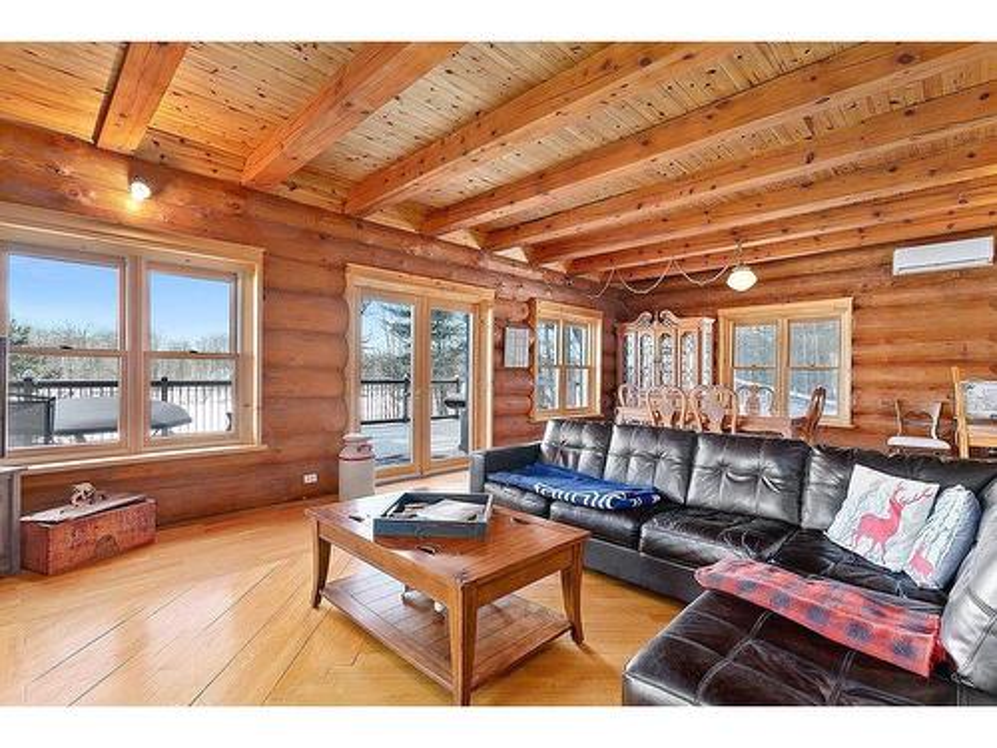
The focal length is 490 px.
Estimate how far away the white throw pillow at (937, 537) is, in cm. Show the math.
Endpoints: (971, 490), (920, 588)
Real size: about 40.7 cm
Size in pixels = sqrt((971 - 920)^2 + (588 - 490)^2) = 110 px
Depth = focal length * real size / size in pixels = 490 * 40.7 / 110 = 181.3 cm
